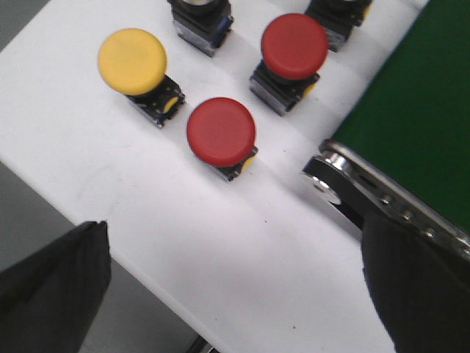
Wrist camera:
If I tell someone standing where the camera is to look right of the red button at (221, 132) to find the yellow button at (131, 55), is that correct advice? no
If a plate must go to the left of both the red button at (221, 132) and the yellow button at (131, 55) in the image, which one must it go beside, the red button at (221, 132) or the yellow button at (131, 55)? the yellow button
